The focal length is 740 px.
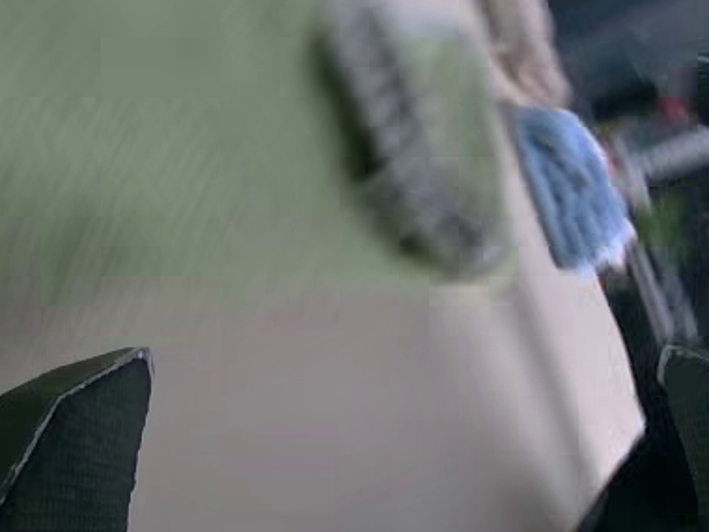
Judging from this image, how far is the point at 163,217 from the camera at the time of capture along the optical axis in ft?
0.46

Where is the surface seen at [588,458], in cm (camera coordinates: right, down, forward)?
(14.5, 11.9, 45.1)

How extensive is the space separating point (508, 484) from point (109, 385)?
0.770 ft

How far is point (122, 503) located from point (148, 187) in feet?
0.23

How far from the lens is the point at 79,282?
4.43 inches

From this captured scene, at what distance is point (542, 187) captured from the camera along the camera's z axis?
0.62 metres

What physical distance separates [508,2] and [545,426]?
47.6 centimetres

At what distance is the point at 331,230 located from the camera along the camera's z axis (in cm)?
21.3

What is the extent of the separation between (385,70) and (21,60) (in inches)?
7.36

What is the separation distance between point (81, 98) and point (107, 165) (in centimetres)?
1.2

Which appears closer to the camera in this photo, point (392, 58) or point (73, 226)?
point (73, 226)

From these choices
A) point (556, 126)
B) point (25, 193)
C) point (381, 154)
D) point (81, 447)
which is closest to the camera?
point (81, 447)

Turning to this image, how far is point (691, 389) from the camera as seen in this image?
0.09m

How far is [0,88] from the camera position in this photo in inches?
4.40

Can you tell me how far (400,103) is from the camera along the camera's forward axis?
288 mm

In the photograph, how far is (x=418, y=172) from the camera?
0.28m

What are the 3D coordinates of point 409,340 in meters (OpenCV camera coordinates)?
(0.018, 0.025, 0.242)

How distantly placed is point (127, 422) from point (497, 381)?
24.2 centimetres

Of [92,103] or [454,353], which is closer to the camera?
[92,103]

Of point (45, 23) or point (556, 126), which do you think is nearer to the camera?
point (45, 23)

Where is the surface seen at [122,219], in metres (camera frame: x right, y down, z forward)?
(-0.040, -0.008, 0.127)

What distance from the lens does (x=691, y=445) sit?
9.4 centimetres

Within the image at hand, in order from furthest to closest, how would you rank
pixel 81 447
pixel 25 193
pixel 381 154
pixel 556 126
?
1. pixel 556 126
2. pixel 381 154
3. pixel 25 193
4. pixel 81 447
